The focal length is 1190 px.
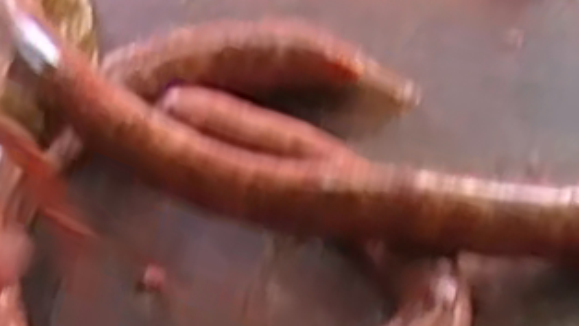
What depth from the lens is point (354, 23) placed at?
1.656 feet

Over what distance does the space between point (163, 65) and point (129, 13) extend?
72 mm

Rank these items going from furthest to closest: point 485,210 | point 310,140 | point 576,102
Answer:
point 576,102 > point 310,140 > point 485,210

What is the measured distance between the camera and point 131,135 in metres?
0.392

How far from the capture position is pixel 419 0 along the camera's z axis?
522mm

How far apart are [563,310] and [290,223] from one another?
9.6 cm

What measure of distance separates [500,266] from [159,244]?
0.119 m

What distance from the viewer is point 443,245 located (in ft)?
1.250

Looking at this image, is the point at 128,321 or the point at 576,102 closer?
the point at 128,321

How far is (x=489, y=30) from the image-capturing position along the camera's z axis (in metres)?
0.507

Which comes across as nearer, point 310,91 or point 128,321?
point 128,321

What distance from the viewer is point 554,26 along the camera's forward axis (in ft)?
1.670

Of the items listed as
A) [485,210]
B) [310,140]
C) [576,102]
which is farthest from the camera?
[576,102]

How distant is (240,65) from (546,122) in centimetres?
12.1

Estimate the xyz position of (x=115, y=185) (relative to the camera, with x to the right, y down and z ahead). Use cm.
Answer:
(-6.4, 0.8, 43.3)

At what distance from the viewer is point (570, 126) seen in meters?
0.464

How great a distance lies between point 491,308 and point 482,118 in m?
0.098

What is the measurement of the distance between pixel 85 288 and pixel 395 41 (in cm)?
17.8

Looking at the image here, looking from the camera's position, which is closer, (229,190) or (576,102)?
(229,190)

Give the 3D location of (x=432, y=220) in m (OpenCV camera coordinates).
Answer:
(0.045, 0.018, 0.377)

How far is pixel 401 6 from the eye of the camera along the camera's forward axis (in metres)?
0.517

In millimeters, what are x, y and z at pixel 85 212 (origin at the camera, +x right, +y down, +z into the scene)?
(-73, 18, 424)

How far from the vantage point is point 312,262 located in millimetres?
411
